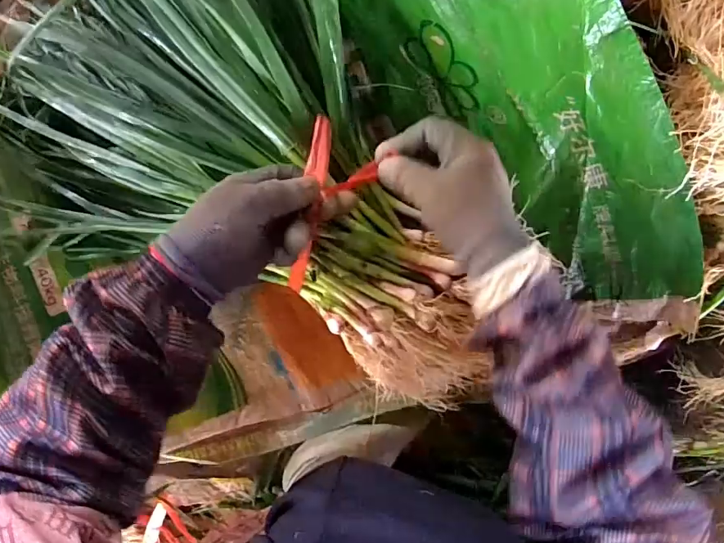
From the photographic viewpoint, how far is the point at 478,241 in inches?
12.60

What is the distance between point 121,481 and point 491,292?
0.271 meters

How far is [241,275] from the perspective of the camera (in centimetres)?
33.3

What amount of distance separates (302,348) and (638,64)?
17.50 inches

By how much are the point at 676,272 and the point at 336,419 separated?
0.394 m

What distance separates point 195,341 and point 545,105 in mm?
325

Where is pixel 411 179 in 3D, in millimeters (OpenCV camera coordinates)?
(35, -63, 342)

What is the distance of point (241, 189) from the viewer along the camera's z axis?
32.4 cm

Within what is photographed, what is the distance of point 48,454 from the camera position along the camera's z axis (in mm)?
256

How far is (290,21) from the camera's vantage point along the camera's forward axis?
39.5 centimetres

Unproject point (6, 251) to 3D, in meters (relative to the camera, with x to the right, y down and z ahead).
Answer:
(-0.424, -0.017, 0.494)

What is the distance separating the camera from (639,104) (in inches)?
12.79

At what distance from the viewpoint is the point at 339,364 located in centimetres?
56.4

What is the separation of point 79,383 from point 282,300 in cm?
30.0

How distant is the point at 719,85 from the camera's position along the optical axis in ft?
0.974

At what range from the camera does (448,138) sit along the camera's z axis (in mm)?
338

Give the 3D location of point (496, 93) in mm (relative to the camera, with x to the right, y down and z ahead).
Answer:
(117, -147, 396)
